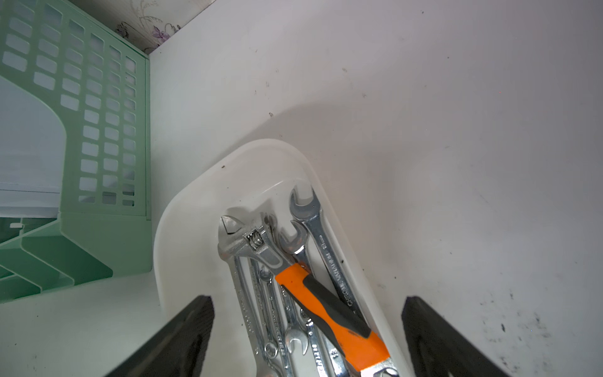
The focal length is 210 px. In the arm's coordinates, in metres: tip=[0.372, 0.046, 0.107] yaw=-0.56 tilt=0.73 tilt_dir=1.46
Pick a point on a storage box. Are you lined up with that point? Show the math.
Storage box: pixel (183, 209)
Spot straight below the gripper: (344, 269)
Error right in the picture ≈ -0.142 m
Error up in the picture ≈ 0.050 m
Picture right, in the arm's axes = (cos(yaw), sin(yaw)) = (cos(-0.56), sin(-0.56)) = (0.847, -0.531)
Picture up, in the arm's axes = (-sin(yaw), cos(yaw)) = (0.531, 0.847)
Move = error right · picture right + error up · picture up = -0.142 · (0.847, -0.531) + 0.050 · (0.531, 0.847) = (-0.094, 0.118) m
Goal = tip + move = (0.372, 0.046) + (-0.094, 0.118) = (0.278, 0.164) m
Distance to move = √((-0.094)² + 0.118²) = 0.151 m
Lined up (within 0.02 m)? 0.151 ≥ 0.02, so no
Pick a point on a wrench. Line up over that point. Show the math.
Wrench: pixel (329, 314)
Spot straight below the gripper: (344, 269)
Error right in the picture ≈ -0.008 m
Error up in the picture ≈ -0.027 m
Picture right, in the arm's axes = (cos(yaw), sin(yaw)) = (cos(-0.56), sin(-0.56)) = (0.847, -0.531)
Picture up, in the arm's axes = (-sin(yaw), cos(yaw)) = (0.531, 0.847)
Move = error right · picture right + error up · picture up = -0.008 · (0.847, -0.531) + (-0.027) · (0.531, 0.847) = (-0.021, -0.019) m
Goal = tip + move = (0.372, 0.046) + (-0.021, -0.019) = (0.351, 0.027) m
Distance to move = √((-0.021)² + (-0.019)²) = 0.028 m
Lined up before moving (within 0.02 m)? 0.028 ≥ 0.02, so no
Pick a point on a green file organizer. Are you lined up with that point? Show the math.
Green file organizer: pixel (98, 137)
Spot straight below the gripper: (344, 269)
Error right in the picture ≈ -0.288 m
Error up in the picture ≈ 0.136 m
Picture right, in the arm's axes = (cos(yaw), sin(yaw)) = (cos(-0.56), sin(-0.56)) = (0.847, -0.531)
Picture up, in the arm's axes = (-sin(yaw), cos(yaw)) = (0.531, 0.847)
Move = error right · picture right + error up · picture up = -0.288 · (0.847, -0.531) + 0.136 · (0.531, 0.847) = (-0.172, 0.268) m
Goal = tip + move = (0.372, 0.046) + (-0.172, 0.268) = (0.200, 0.314) m
Distance to move = √((-0.172)² + 0.268²) = 0.318 m
Lined up (within 0.02 m)? 0.318 ≥ 0.02, so no
